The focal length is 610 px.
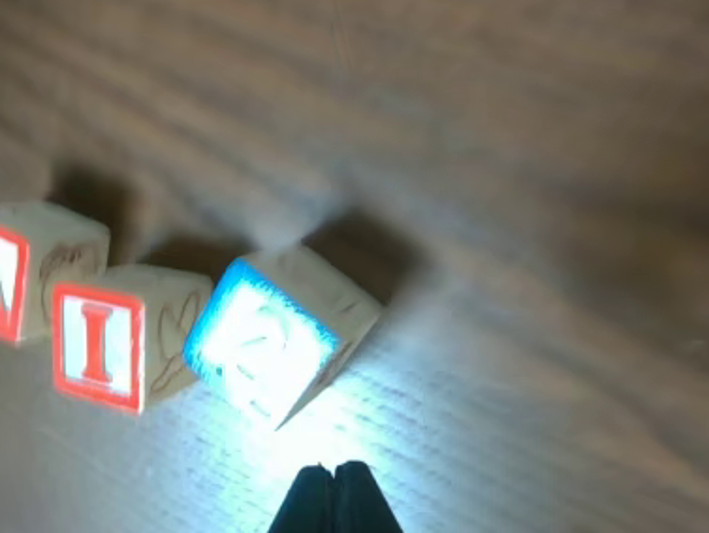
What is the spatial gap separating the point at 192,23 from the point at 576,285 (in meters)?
0.117

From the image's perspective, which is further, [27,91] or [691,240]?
[27,91]

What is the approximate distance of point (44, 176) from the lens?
187 mm

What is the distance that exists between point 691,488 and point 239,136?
13.5 cm

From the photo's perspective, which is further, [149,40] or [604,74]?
[149,40]

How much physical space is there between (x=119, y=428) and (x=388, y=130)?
127 mm

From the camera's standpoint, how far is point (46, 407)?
20.2 centimetres

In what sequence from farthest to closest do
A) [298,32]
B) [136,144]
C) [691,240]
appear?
1. [136,144]
2. [298,32]
3. [691,240]

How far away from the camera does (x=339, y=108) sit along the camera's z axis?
0.494 feet

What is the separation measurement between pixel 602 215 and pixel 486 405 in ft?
0.169

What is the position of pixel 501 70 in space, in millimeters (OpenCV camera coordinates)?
(32, -43, 136)

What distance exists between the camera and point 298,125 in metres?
0.155

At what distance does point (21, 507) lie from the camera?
0.214 meters

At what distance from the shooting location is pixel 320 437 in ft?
0.543

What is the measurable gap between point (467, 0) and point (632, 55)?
37 millimetres

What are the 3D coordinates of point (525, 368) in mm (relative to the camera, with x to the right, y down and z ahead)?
(40, 24, 143)

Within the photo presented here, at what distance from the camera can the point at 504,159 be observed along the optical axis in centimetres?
13.9

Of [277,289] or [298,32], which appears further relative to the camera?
[298,32]

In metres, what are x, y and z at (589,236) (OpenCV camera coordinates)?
(0.051, -0.006, 0.135)

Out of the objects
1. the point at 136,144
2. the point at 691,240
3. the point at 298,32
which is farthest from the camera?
the point at 136,144

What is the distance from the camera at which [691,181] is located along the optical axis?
12.7 cm

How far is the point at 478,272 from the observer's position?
0.473 ft
